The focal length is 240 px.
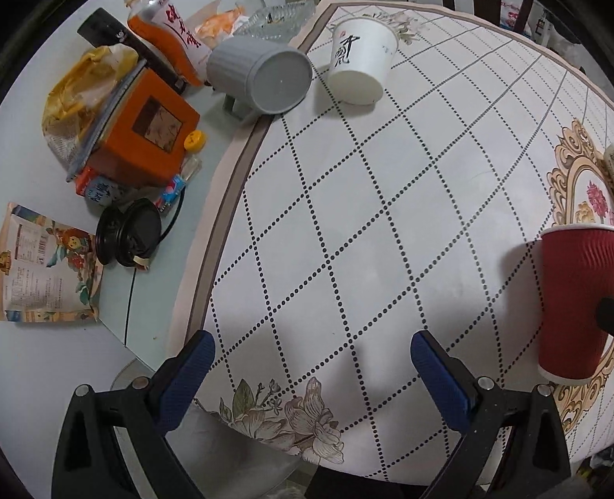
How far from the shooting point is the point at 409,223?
17.6 cm

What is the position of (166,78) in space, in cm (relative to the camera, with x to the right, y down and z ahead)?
(-23.4, -28.8, 27.5)

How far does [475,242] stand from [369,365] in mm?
127

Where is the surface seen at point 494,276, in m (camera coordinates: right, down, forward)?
(0.148, 0.020, 0.147)

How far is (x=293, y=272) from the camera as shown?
0.194 metres

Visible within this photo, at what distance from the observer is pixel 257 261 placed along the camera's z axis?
205 mm

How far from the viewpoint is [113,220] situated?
27.9 cm

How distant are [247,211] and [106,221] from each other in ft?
0.883

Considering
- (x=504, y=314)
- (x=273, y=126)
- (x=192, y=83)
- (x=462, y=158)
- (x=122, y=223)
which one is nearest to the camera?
(x=504, y=314)

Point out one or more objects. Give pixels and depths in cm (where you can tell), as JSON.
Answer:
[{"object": "grey cup", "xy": [263, 78], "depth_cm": 17.8}, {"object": "yellow bag", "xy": [80, 94]}, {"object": "orange box", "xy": [143, 127], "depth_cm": 20.0}, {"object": "printed packet", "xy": [43, 266]}]

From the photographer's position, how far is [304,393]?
0.170 m

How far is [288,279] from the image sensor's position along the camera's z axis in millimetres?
194

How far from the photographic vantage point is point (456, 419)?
0.187 ft

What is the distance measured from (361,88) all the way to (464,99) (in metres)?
0.119

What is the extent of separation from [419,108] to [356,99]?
6.4 centimetres

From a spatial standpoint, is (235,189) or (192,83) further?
(192,83)

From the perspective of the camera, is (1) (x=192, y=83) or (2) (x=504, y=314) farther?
(1) (x=192, y=83)

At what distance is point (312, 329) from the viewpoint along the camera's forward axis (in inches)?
7.09
